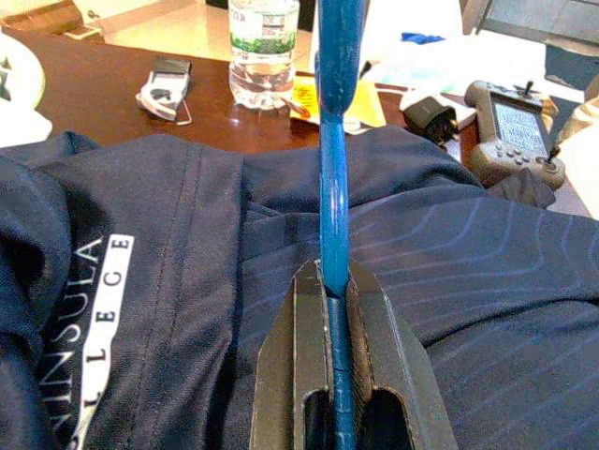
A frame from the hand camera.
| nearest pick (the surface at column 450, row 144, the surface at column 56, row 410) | The surface at column 56, row 410 |
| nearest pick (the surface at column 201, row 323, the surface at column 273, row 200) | The surface at column 201, row 323 |
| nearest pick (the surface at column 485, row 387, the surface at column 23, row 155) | The surface at column 485, row 387 |
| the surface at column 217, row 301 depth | 16 cm |
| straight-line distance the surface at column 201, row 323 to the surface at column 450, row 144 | 38 cm |
